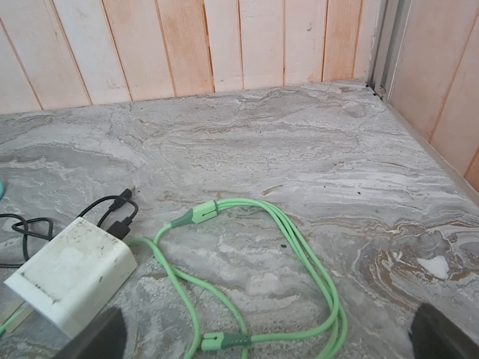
how much left or right till im lined up with the white plug near (x=72, y=276)
(Unit: metres) Positive means right. -> -0.122
In gripper-forward terms, how far away is the white plug near (x=72, y=276) from the tips (metres)? -> 0.075
